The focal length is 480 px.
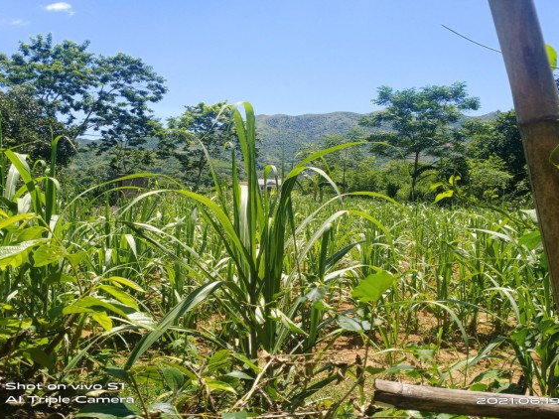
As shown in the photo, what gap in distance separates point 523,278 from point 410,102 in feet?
115

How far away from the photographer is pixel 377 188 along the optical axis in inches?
1315

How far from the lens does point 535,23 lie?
22.2 inches

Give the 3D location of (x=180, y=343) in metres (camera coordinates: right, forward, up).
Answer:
(-0.27, 1.29, -0.37)

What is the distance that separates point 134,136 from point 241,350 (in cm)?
3209

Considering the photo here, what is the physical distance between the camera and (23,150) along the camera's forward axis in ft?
65.8

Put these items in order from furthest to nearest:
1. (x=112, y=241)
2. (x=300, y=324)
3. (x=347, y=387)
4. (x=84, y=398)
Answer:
(x=112, y=241) > (x=300, y=324) > (x=347, y=387) > (x=84, y=398)

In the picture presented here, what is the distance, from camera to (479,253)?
2.42 meters

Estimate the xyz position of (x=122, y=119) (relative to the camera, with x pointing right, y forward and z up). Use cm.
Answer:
(-1046, 3122, 599)

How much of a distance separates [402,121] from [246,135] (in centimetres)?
3569

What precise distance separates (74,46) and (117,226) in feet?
101

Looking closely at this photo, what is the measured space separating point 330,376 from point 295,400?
118mm

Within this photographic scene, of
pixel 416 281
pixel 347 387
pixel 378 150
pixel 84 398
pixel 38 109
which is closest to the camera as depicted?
pixel 84 398

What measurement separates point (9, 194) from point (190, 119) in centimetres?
2655

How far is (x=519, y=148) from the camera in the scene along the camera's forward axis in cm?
3153

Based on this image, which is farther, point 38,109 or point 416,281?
point 38,109

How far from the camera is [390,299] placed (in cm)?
223

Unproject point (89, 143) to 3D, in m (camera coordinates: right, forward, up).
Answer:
(-13.10, 32.24, 4.56)

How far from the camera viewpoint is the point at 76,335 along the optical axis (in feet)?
4.00

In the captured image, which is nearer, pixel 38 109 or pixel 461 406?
pixel 461 406

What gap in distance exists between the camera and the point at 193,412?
865mm

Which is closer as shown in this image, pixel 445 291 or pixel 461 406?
pixel 461 406

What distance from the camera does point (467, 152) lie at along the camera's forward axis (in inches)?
1276
